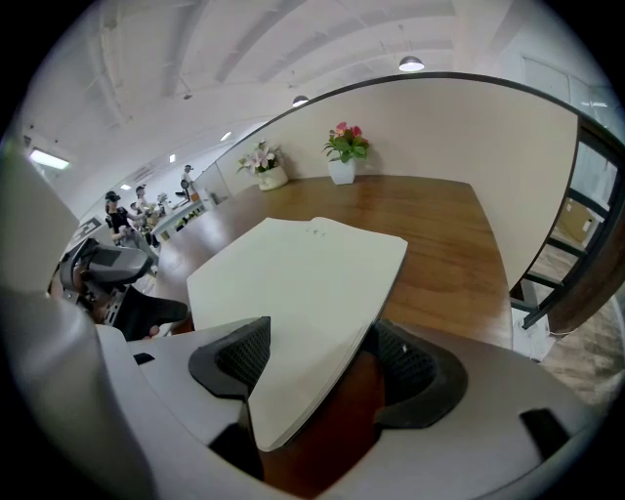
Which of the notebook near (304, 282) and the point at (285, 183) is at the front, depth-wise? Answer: the notebook near (304, 282)
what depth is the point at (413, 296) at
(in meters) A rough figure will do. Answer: approx. 0.11 meters
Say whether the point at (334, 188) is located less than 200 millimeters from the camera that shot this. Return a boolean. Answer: false
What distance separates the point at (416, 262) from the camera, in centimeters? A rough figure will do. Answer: approx. 14 centimeters
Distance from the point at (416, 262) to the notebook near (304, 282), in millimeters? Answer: approx. 116 millimeters
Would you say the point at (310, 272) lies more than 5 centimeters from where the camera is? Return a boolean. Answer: true
